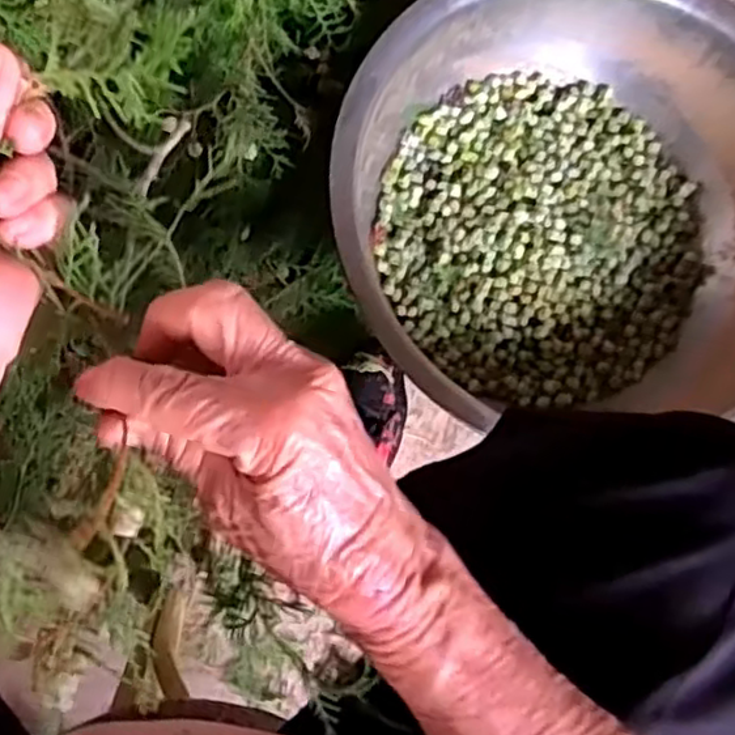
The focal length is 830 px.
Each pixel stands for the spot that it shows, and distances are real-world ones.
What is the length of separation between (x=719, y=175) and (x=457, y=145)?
0.826 ft

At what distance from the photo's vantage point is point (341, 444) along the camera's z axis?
0.272 metres

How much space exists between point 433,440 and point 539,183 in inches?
10.74

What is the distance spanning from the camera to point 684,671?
0.383 meters

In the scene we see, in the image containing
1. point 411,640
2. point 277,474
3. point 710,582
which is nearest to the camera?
point 277,474

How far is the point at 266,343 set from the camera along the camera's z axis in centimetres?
27.2

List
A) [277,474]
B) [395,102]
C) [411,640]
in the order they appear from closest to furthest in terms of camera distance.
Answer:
[277,474]
[411,640]
[395,102]

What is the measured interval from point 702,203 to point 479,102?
0.241 m

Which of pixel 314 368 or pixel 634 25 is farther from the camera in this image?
pixel 634 25

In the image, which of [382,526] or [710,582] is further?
[710,582]

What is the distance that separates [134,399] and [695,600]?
0.880 feet

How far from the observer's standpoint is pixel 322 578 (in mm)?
274

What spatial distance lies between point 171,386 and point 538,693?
0.540 ft

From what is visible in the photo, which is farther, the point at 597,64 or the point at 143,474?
the point at 597,64

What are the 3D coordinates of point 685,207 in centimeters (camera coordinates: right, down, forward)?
(30.9, -16.0, 87.7)

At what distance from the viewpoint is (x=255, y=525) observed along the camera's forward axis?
0.881 feet

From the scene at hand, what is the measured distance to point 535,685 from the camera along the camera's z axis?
0.986ft

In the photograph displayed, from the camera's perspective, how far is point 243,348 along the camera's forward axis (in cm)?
27.2

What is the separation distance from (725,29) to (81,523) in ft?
2.482

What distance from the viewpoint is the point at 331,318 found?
801 millimetres

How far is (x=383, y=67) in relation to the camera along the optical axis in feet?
2.370

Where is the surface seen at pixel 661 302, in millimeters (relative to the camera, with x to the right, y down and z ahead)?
(282, -64, 866)

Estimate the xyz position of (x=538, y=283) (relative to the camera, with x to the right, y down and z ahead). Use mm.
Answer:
(158, -82, 830)
